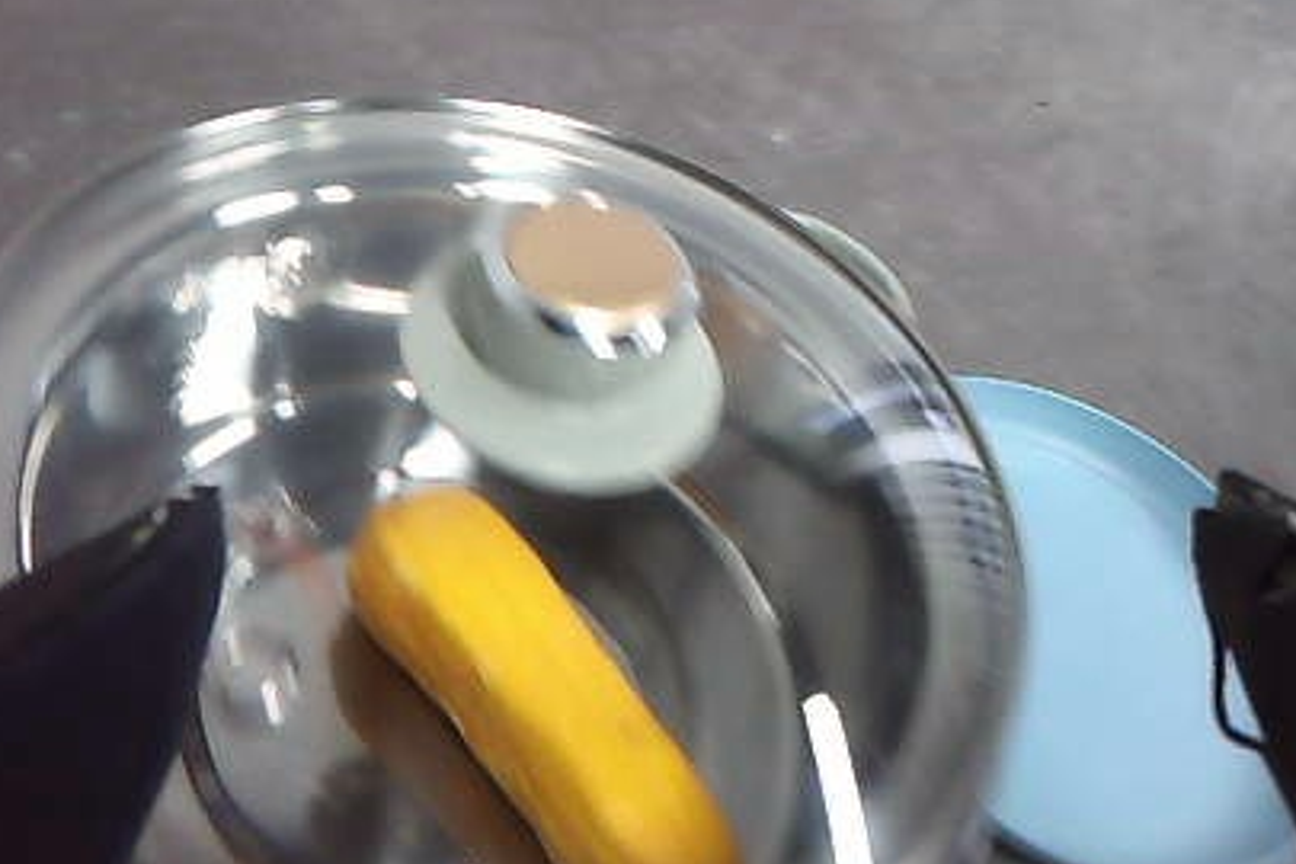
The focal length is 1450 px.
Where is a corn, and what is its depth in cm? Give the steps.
Position in the image: (545, 696)
Edge pixels: (478, 761), (614, 654)
Span in the image = √((614 − 478)² + (761 − 654)²) = 173 px
True span ≈ 4.1 cm
Depth = focal length × true span / span in the image = 1450 × 4.1 / 173 = 34.4 cm
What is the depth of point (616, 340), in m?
0.29
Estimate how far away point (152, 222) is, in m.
0.35
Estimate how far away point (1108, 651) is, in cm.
51.3
